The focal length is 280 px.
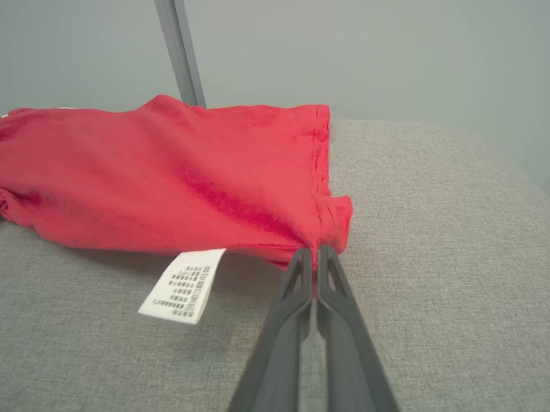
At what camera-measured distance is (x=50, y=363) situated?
0.14m

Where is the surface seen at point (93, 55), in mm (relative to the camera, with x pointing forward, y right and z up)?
(648, -376, 313)

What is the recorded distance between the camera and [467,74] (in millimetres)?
533

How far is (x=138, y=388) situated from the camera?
12.4 cm

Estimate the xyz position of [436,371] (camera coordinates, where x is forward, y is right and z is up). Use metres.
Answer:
(0.120, 0.076, -0.079)

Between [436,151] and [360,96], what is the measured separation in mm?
354

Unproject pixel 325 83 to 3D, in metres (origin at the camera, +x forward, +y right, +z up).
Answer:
(0.600, 0.105, 0.254)

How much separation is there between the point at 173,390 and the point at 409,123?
388 mm

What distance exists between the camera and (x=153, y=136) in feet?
0.81

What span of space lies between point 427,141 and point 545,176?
58.1cm

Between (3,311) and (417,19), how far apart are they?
66.0cm

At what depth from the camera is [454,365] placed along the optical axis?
12.2 centimetres

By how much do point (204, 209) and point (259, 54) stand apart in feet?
1.66

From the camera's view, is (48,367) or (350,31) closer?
(48,367)

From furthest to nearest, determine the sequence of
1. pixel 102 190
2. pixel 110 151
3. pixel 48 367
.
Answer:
pixel 110 151, pixel 102 190, pixel 48 367

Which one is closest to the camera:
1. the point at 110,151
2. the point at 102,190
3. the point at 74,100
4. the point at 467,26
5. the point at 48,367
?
the point at 48,367

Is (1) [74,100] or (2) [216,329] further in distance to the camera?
(1) [74,100]

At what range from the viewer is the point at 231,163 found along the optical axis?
21.9 cm

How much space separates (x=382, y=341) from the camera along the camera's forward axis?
0.13 m

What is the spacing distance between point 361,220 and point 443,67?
512 millimetres

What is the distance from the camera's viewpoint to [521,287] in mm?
155

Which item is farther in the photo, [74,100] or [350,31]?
[74,100]

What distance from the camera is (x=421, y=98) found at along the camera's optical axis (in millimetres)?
577
